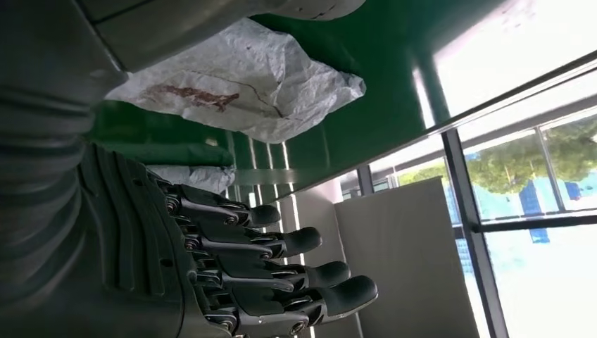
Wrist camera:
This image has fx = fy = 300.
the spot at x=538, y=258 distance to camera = 206.7 cm.
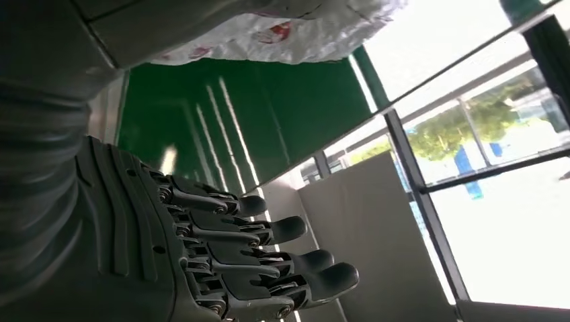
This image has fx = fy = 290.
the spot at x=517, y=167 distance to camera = 212.2 cm.
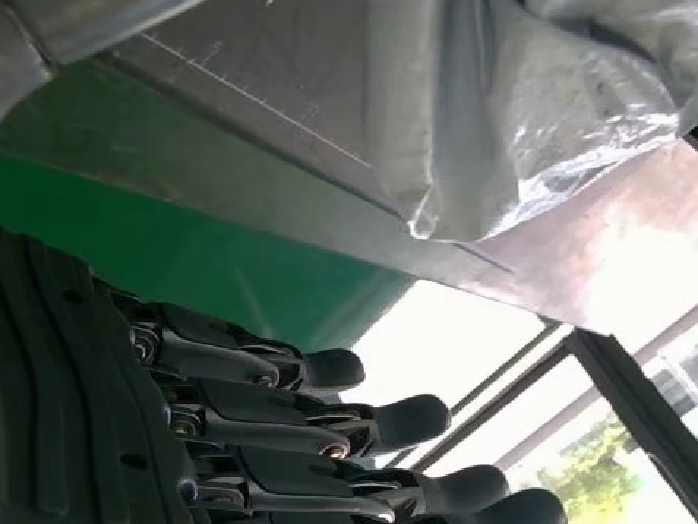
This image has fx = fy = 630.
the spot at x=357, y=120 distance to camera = 27.7 cm.
